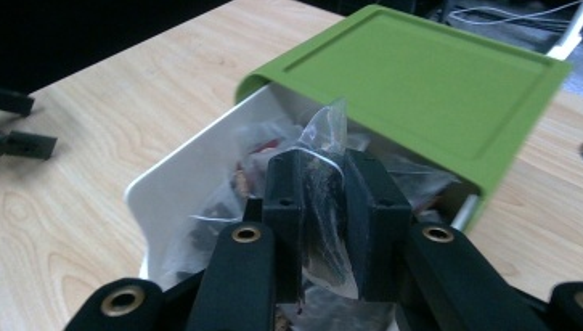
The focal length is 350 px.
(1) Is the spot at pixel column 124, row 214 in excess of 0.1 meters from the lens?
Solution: Yes
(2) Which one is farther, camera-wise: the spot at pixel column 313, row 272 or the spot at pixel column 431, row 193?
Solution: The spot at pixel column 431, row 193
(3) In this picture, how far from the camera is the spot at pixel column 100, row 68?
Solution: ~0.467 meters
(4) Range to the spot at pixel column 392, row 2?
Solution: ~1.452 meters
